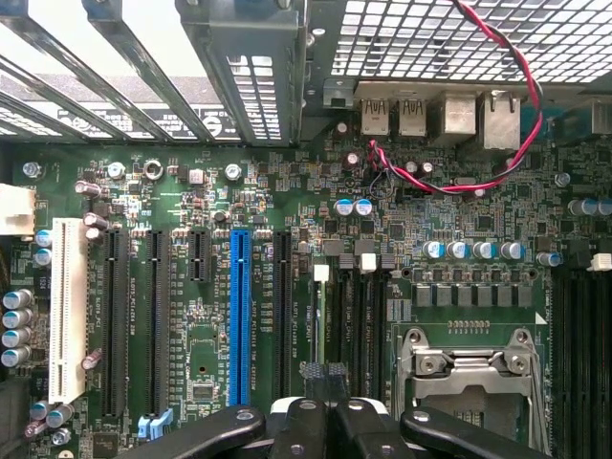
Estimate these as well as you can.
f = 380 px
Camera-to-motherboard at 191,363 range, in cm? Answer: 18.8 centimeters
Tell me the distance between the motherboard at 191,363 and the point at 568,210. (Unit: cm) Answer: 21.1 centimeters
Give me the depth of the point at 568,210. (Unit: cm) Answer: 19.7 centimeters
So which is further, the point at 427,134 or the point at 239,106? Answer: the point at 427,134
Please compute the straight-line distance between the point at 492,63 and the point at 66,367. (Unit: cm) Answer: 22.5 centimeters
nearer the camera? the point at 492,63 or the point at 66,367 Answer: the point at 492,63
